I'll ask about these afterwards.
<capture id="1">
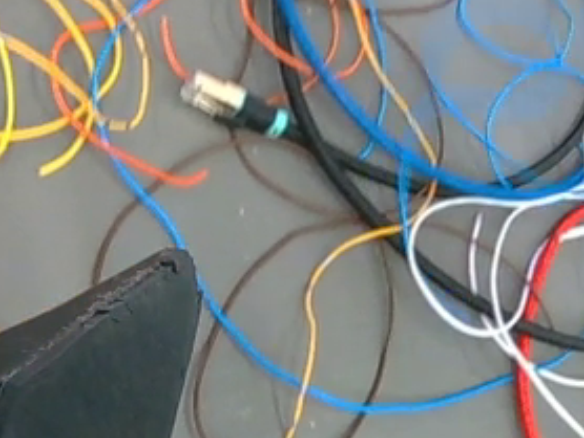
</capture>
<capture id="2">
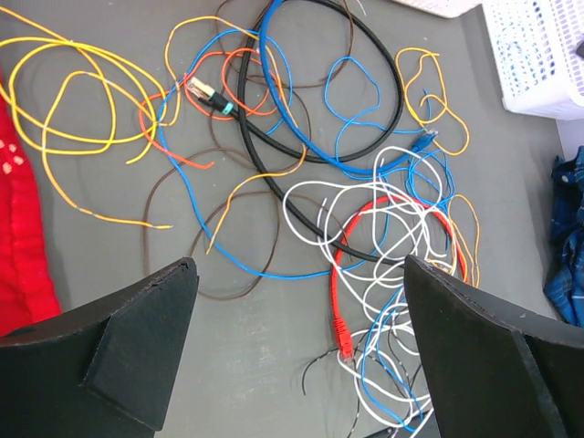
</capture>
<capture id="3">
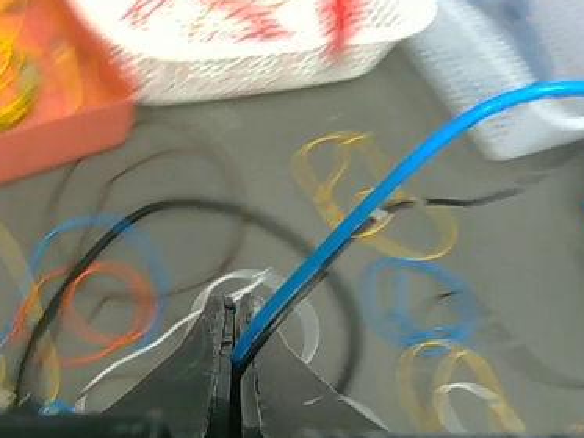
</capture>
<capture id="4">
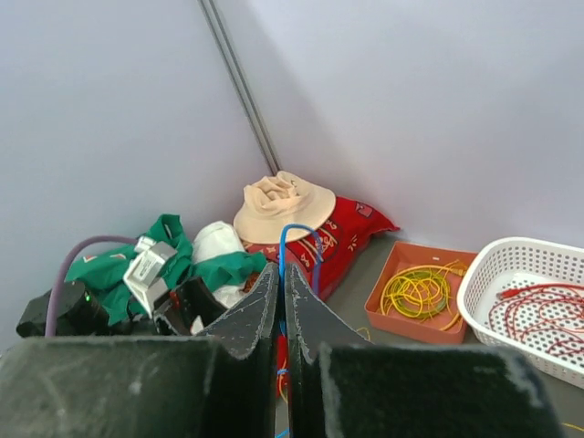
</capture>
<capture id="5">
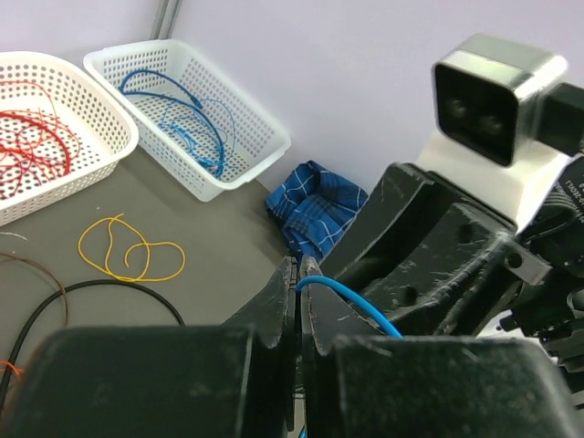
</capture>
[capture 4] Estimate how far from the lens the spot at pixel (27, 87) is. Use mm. 625mm.
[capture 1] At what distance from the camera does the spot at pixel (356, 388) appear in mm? 334mm.
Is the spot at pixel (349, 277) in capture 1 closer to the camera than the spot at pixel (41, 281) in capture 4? Yes.
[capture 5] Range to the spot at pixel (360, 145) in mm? 715mm.
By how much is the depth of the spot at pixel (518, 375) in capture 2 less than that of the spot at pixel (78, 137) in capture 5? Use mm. 552mm.
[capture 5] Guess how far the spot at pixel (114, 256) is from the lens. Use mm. 545mm.
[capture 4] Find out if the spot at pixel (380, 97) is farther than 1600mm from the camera No.
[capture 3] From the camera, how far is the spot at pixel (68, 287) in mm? 425mm.
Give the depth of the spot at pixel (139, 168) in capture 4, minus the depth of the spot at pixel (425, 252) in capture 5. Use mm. 655mm.
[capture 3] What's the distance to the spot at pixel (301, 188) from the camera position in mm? 557mm.
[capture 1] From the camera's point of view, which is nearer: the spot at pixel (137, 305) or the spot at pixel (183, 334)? The spot at pixel (137, 305).
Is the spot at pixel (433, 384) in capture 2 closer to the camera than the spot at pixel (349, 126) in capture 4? Yes.
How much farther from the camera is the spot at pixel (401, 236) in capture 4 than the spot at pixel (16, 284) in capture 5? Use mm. 471mm.
